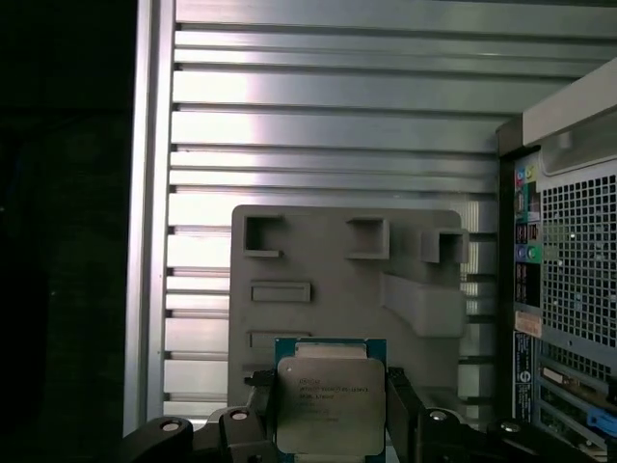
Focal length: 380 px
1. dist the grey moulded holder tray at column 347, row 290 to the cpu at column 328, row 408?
Approximately 214 millimetres.
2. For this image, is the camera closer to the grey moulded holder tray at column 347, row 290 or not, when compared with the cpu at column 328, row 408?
No.
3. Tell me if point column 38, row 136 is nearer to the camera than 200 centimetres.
Yes.
